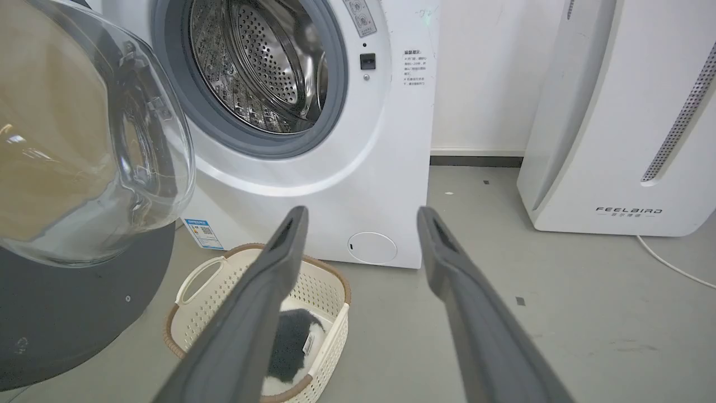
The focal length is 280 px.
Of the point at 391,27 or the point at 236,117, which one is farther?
the point at 236,117

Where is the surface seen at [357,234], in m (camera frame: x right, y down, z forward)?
(0.002, 0.079, 0.608)

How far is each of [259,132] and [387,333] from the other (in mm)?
501

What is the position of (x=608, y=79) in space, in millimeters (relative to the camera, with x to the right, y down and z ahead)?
(442, -209, 464)

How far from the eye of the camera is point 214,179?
1.928 feet

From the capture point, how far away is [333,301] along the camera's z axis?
563mm

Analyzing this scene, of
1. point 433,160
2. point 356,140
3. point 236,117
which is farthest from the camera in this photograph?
point 433,160

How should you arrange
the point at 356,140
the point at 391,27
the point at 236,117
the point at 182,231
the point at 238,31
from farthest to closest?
the point at 182,231, the point at 238,31, the point at 236,117, the point at 356,140, the point at 391,27

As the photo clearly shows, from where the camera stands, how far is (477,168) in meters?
1.008

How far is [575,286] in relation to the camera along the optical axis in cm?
59.9

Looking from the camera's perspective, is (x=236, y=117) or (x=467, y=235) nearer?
(x=236, y=117)

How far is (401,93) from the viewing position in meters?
0.402

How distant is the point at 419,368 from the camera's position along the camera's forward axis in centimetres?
50.7

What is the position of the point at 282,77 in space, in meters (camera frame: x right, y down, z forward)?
(-0.221, -0.358, 0.807)

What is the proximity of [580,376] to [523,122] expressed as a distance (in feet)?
2.364

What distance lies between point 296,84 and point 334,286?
604mm

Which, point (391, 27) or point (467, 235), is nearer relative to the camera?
point (391, 27)

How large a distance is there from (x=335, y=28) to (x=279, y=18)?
442 millimetres

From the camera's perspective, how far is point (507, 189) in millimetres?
891

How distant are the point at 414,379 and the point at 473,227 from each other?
440 mm

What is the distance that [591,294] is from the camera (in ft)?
1.904

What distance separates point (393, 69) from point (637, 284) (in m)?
0.711

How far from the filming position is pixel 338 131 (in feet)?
1.583
